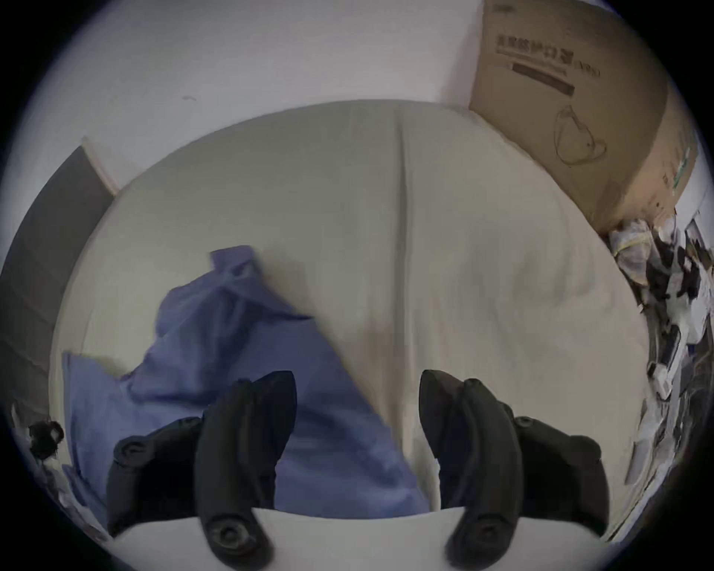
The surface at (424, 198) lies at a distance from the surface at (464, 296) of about 11.6 cm.
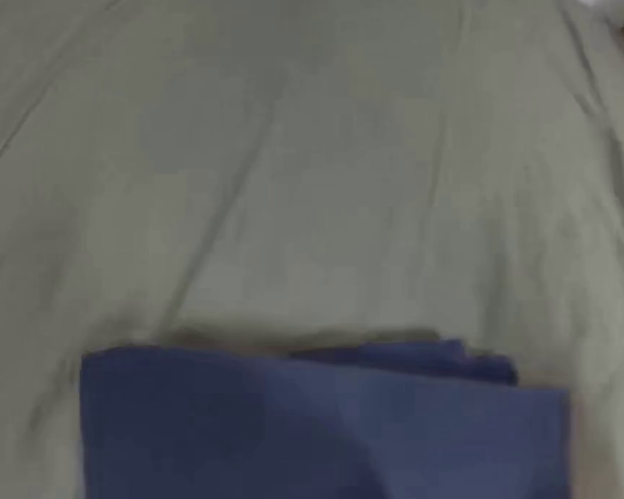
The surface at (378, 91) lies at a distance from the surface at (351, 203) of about 11.2 cm.
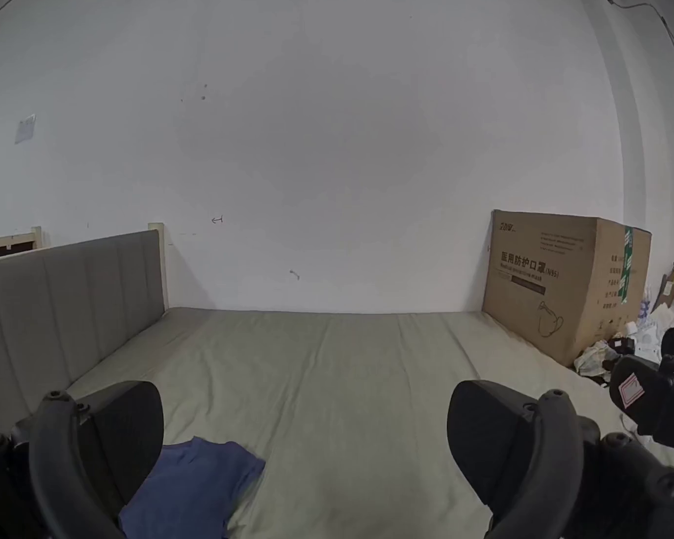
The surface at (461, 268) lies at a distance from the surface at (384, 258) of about 39.2 cm.
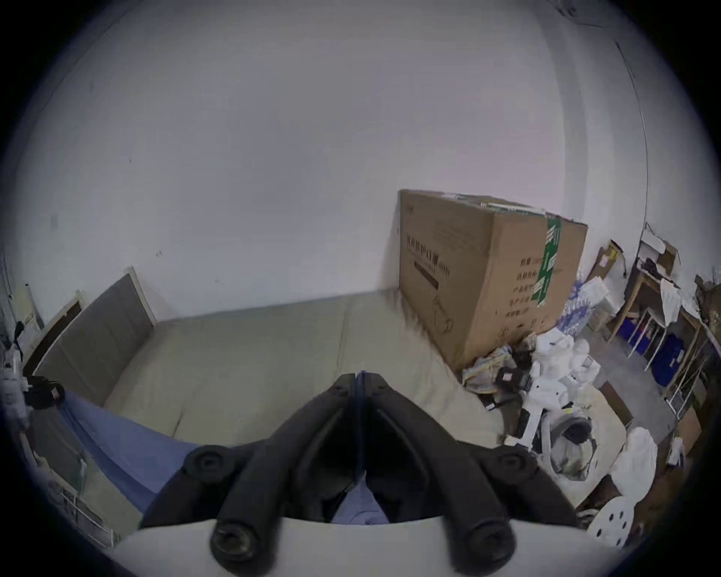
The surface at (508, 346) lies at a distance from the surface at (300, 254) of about 92.3 cm.
